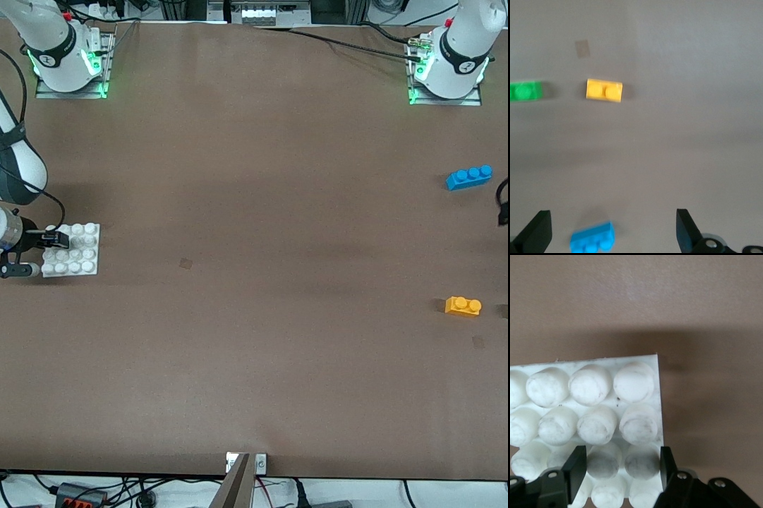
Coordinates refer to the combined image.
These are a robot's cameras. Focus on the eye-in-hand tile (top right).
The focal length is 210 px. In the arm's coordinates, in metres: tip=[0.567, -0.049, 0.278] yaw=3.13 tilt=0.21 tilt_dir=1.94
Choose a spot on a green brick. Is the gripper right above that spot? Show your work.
Green brick: at (518, 92)
Going straight down, the gripper lands at: (611, 125)
Offset right in the image ≈ -0.154 m
Offset up in the image ≈ 0.077 m
Image right, in the arm's axes = (cos(yaw), sin(yaw)) = (cos(3.13), sin(3.13)) = (-1.000, 0.012)
Image up, in the arm's axes = (-sin(yaw), cos(yaw)) = (-0.012, -1.000)
Move = offset right × image right + offset up × image up = -0.154 × (-1.000, 0.012) + 0.077 × (-0.012, -1.000) = (0.153, -0.079) m
Goal = tip + move = (0.567, -0.049) + (0.153, -0.079) = (0.720, -0.128) m
Length of the move = √(0.153² + (-0.079)²) = 0.172 m
Lined up (within 0.02 m)? 0.172 ≥ 0.02, so no
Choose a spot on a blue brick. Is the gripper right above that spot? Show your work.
Blue brick: at (593, 242)
Going straight down, the gripper lands at: (611, 125)
Offset right in the image ≈ -0.049 m
Offset up in the image ≈ -0.244 m
Image right, in the arm's axes = (cos(yaw), sin(yaw)) = (cos(3.13), sin(3.13)) = (-1.000, 0.012)
Image up, in the arm's axes = (-sin(yaw), cos(yaw)) = (-0.012, -1.000)
Move = offset right × image right + offset up × image up = -0.049 × (-1.000, 0.012) + (-0.244) × (-0.012, -1.000) = (0.052, 0.243) m
Goal = tip + move = (0.567, -0.049) + (0.052, 0.243) = (0.619, 0.194) m
Length of the move = √(0.052² + 0.243²) = 0.249 m
Lined up (within 0.02 m)? 0.249 ≥ 0.02, so no
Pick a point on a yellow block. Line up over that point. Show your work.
Yellow block: at (604, 90)
Going straight down, the gripper lands at: (611, 125)
Offset right in the image ≈ -0.012 m
Offset up in the image ≈ 0.074 m
Image right, in the arm's axes = (cos(yaw), sin(yaw)) = (cos(3.13), sin(3.13)) = (-1.000, 0.012)
Image up, in the arm's axes = (-sin(yaw), cos(yaw)) = (-0.012, -1.000)
Move = offset right × image right + offset up × image up = -0.012 × (-1.000, 0.012) + 0.074 × (-0.012, -1.000) = (0.011, -0.074) m
Goal = tip + move = (0.567, -0.049) + (0.011, -0.074) = (0.578, -0.123) m
Length of the move = √(0.011² + (-0.074)²) = 0.075 m
Lined up already (within 0.02 m)? 0.075 ≥ 0.02, so no
